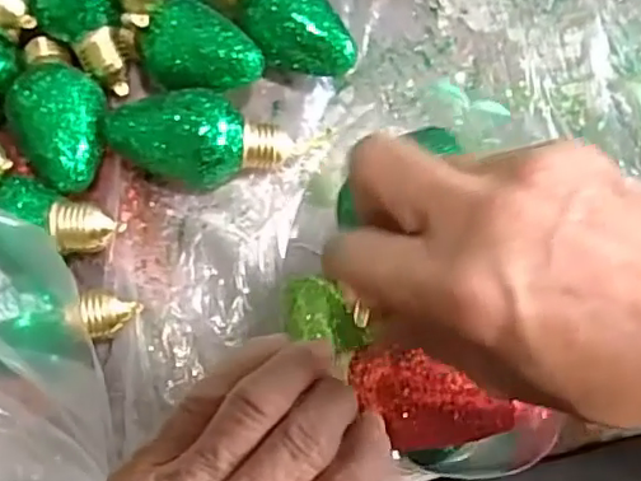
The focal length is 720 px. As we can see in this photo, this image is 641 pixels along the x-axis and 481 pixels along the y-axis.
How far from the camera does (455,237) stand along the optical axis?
18.7cm

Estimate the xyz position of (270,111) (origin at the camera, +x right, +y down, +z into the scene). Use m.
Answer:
(-0.031, -0.077, 0.444)

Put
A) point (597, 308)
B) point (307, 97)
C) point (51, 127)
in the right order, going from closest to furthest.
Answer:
point (597, 308), point (51, 127), point (307, 97)

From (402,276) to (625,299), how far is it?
0.184 feet

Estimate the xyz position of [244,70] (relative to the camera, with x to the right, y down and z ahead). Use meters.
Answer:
(-0.041, -0.092, 0.402)

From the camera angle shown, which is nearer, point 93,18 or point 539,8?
point 93,18

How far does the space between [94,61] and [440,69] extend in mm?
205

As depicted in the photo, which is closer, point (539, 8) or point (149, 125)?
point (149, 125)

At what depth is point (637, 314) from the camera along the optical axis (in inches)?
7.10

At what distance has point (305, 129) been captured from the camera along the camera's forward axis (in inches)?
17.05

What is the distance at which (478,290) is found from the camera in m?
0.180

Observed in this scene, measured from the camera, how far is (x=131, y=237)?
0.400 m

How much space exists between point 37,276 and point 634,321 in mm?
236

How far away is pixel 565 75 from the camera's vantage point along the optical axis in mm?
456

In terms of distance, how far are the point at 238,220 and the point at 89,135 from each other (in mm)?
92

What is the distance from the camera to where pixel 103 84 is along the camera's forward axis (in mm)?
413

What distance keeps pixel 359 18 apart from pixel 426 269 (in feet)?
1.016

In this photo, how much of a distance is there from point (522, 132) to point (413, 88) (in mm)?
70

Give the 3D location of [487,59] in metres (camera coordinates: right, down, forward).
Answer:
(0.104, -0.111, 0.459)

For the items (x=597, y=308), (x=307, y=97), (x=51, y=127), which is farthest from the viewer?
(x=307, y=97)

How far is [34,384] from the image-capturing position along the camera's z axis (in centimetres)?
32.8

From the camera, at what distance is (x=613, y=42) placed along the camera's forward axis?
1.528ft

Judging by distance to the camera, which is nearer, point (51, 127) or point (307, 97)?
point (51, 127)
